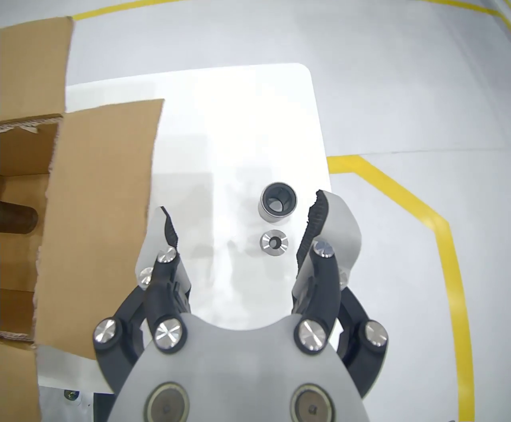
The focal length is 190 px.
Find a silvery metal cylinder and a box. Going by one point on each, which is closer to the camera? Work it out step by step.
Silvery metal cylinder: at (277, 202), depth ≈ 33.8 cm
Box: at (80, 167), depth ≈ 17.6 cm
Compare the depths: 17.6 < 33.8
Closer: box
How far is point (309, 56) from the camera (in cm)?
115.6
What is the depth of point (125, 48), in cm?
119.9
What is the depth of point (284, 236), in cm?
27.6
